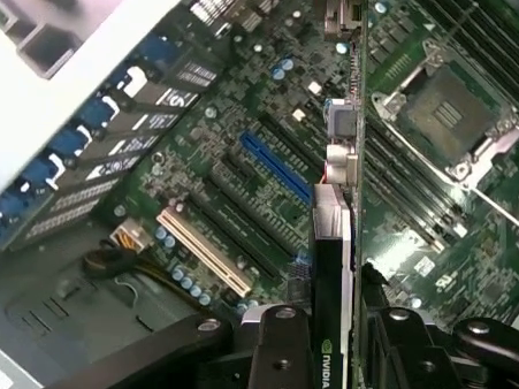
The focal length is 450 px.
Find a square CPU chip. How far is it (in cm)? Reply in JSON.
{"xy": [444, 111], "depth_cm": 34.0}
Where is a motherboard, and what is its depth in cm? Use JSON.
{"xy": [495, 159], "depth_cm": 33.7}
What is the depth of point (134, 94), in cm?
22.8
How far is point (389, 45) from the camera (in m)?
0.332
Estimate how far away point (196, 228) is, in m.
0.338
